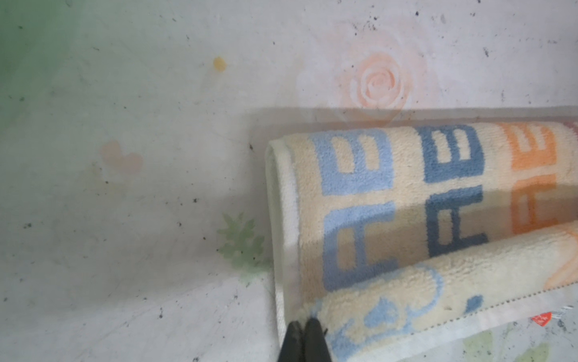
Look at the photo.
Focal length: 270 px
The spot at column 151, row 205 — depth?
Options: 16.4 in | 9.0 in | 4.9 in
4.9 in
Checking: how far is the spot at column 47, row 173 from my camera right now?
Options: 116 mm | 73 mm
116 mm
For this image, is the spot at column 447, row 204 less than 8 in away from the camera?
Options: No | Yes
Yes
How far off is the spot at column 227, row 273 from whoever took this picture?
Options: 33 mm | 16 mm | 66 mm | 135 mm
135 mm
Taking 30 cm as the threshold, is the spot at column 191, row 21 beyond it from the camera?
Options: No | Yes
No
